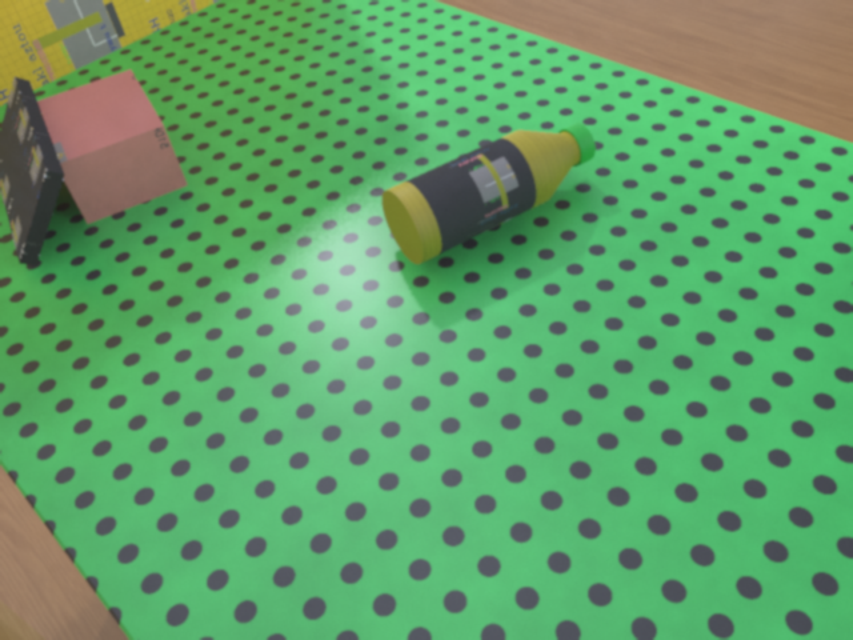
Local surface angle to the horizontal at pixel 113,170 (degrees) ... 90°
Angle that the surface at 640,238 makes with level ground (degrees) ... 0°
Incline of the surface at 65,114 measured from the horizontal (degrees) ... 0°
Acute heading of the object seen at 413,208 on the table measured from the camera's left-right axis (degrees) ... 31°
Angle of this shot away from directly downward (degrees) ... 44°
